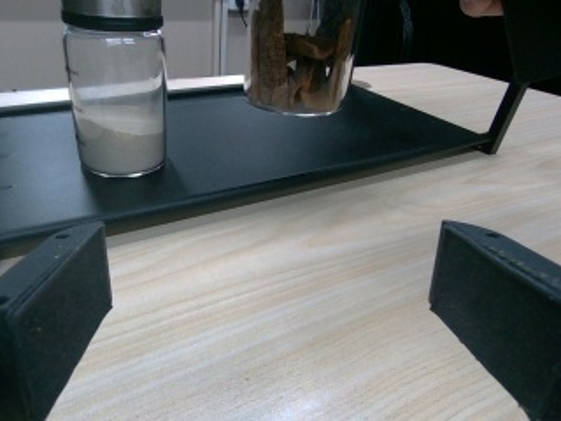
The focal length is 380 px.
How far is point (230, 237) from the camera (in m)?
0.214
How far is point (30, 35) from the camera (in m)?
1.336
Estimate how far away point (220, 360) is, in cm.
14.9
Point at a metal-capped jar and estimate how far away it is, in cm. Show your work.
Position in the image: (114, 90)
Opposite edges: (69, 90), (165, 85)
Size in the image = sqrt((165 - 69)**2 + (90 - 85)**2) = 96 px
Physical size ~ 5.5 cm
Distance from the camera = focal length * physical size / size in the image = 380 * 5.5 / 96 = 21.8 cm
